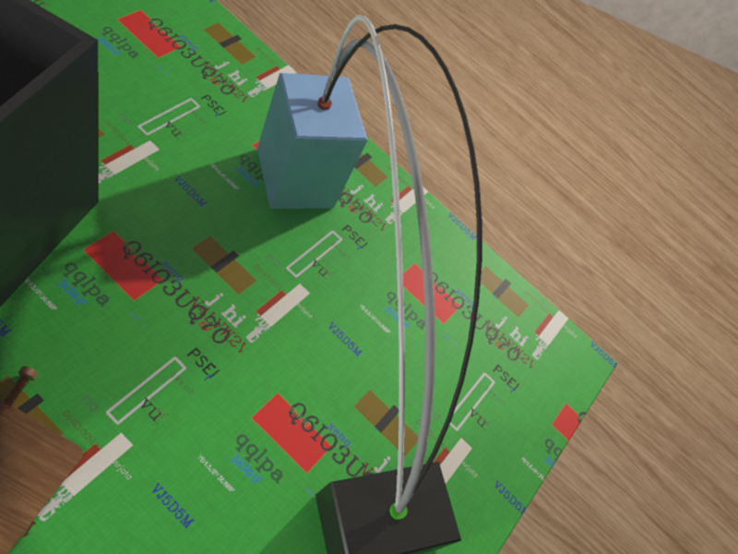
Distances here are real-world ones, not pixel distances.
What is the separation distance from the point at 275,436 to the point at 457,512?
19.7 cm

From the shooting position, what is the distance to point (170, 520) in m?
0.58

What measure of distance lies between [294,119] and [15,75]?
0.829ft

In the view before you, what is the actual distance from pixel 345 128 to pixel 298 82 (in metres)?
0.07

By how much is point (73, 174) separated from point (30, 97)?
0.14 m

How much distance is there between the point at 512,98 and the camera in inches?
97.38

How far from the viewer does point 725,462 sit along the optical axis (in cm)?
196.0

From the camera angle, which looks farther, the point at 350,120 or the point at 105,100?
the point at 105,100

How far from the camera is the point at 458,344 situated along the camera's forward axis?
766mm

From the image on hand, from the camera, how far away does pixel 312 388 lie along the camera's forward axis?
68.0 cm

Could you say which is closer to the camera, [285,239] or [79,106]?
[79,106]

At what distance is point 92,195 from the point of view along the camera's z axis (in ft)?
2.22

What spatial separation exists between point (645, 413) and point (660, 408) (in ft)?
0.20

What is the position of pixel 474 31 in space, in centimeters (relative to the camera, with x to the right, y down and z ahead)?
(41.1, -95.3, 260.0)

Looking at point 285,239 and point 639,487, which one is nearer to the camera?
point 285,239

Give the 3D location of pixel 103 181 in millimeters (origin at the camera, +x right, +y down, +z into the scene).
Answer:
(-285, -103, 717)

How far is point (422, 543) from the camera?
0.58m

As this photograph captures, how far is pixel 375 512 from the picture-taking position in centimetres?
58.3

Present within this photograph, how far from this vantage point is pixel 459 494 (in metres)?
0.68

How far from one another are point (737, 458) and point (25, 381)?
2.02 meters

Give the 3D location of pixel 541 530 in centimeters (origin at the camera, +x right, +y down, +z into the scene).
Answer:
(42.7, 62.9, 165.9)

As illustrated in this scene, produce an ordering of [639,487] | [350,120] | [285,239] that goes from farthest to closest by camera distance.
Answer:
[639,487]
[285,239]
[350,120]

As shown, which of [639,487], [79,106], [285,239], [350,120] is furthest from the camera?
[639,487]
